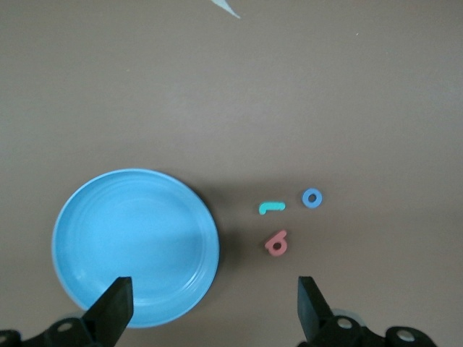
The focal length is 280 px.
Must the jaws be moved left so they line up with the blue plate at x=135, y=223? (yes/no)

Yes.

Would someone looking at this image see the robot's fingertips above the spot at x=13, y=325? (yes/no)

Yes.

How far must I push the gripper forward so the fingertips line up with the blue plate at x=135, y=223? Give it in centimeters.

Roughly 18.7 centimeters.

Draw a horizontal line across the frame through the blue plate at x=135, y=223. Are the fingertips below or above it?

Below.

